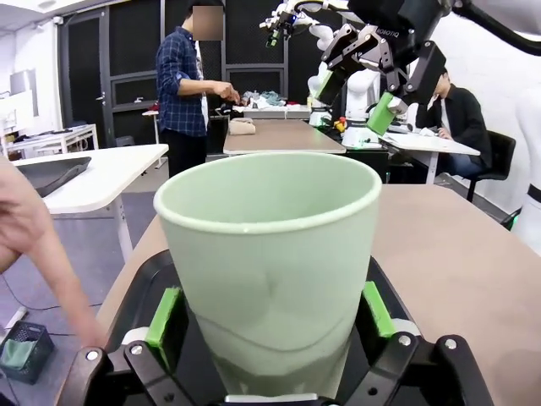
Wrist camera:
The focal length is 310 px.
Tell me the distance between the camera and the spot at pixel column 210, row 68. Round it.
396 cm.

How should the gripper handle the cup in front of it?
Close the jaws gently on opposite sides of the cup and keep it upright while lifting.

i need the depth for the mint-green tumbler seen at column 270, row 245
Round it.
8 cm.

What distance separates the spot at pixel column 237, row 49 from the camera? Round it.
399 cm.

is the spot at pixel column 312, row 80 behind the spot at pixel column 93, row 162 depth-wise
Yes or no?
Yes.

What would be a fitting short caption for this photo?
Gripper camera view in a robotics lab

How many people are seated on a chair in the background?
One

